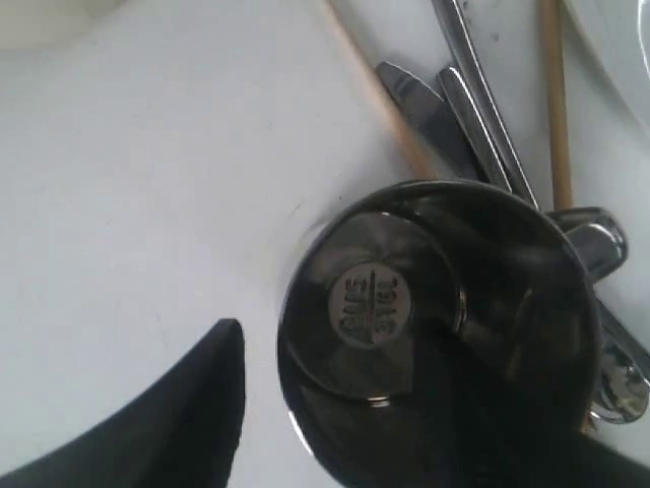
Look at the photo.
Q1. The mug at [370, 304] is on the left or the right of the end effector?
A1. right

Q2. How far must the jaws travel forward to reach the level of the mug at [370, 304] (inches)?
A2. about 2.9 in

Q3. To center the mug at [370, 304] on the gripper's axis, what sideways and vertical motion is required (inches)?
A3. right: 0.7 in and down: 1.1 in

